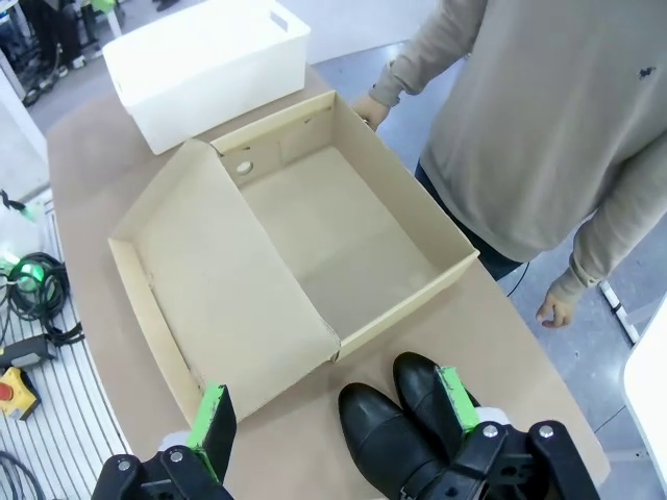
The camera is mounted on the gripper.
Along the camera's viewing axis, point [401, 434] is 16.3 inches out.
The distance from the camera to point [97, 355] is 19.2 inches.
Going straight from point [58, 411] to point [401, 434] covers 25.2 inches.
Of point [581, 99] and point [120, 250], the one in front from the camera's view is point [581, 99].
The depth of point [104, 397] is 22.9 inches.
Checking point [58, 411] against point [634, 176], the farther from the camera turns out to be point [58, 411].
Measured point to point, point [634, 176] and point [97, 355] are 33.4 inches apart.
